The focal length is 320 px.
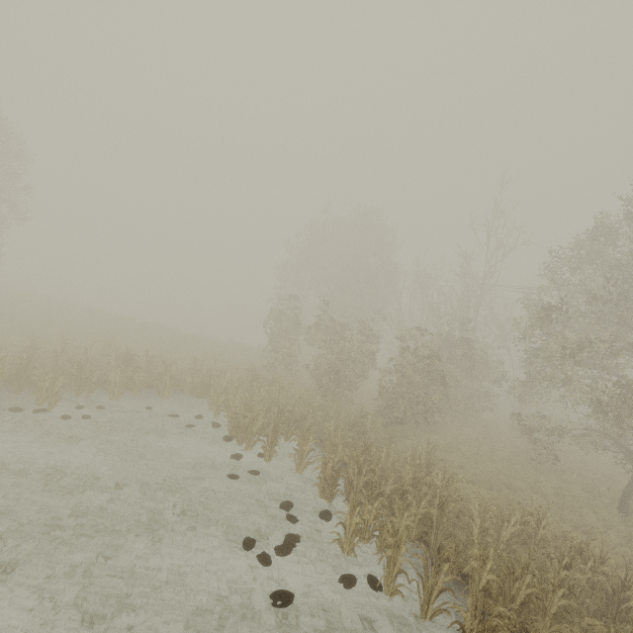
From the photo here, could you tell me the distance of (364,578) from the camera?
25.8 feet

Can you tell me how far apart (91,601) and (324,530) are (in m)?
5.59

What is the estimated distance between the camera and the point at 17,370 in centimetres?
1212

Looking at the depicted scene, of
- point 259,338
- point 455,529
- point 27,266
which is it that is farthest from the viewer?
point 27,266

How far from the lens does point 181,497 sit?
30.3ft

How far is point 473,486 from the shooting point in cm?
1297

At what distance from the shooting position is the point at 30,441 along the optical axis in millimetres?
10016

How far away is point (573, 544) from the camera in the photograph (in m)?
7.84

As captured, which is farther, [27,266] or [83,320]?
[27,266]

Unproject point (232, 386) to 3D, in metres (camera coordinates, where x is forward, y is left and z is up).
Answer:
(16.17, 4.27, -3.56)

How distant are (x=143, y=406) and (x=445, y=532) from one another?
12.6 m

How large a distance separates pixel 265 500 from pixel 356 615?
3965mm

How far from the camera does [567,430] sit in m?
16.0

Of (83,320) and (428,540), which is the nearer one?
(428,540)

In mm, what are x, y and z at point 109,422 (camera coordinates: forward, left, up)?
(12148, 7953, -4081)

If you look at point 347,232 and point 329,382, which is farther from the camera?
point 347,232

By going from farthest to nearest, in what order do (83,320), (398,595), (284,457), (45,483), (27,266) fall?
(27,266), (83,320), (284,457), (45,483), (398,595)

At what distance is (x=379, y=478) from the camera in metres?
9.89

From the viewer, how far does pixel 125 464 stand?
10070 mm

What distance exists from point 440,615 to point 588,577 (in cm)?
390

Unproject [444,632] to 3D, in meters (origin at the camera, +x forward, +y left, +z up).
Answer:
(6.85, -2.77, -6.84)

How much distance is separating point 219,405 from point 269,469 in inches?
159
